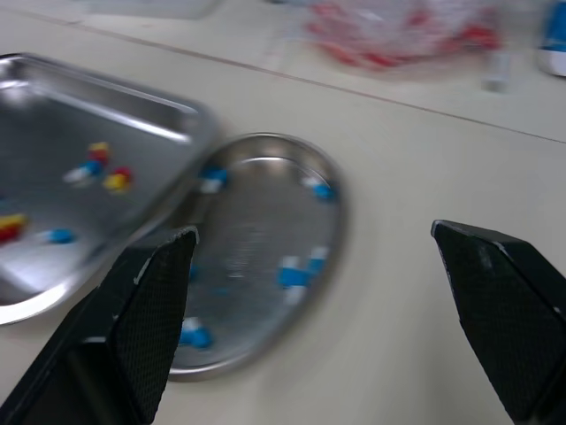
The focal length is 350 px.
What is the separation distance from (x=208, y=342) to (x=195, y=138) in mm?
160

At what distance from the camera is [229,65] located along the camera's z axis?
0.363 m

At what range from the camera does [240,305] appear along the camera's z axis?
0.646 ft

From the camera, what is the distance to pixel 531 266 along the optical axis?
6.6 cm

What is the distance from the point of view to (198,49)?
15.31 inches

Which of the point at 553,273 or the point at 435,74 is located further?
the point at 435,74

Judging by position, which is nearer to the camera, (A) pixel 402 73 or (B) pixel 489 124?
(B) pixel 489 124

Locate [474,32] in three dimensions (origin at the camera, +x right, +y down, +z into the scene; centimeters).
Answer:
(16.4, -15.5, 29.3)

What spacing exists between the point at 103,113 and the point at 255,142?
6.77 inches

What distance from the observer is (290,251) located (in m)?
0.218

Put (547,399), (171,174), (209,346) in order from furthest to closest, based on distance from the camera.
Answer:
(171,174) → (209,346) → (547,399)

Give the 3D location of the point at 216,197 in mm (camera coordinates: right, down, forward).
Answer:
(-48, -12, 247)

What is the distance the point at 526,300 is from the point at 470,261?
1.9 centimetres

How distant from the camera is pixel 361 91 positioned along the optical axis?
31.8 centimetres

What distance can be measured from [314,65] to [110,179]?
22.2cm

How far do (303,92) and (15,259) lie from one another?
0.863 feet

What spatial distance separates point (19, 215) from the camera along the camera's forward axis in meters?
0.258

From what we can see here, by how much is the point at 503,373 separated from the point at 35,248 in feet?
0.903

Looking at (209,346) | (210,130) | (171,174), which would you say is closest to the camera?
(209,346)

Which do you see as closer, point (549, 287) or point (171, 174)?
point (549, 287)

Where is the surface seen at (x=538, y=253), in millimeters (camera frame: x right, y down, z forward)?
(52, 8, 70)

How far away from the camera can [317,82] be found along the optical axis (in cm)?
33.1

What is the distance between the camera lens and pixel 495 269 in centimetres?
7.2
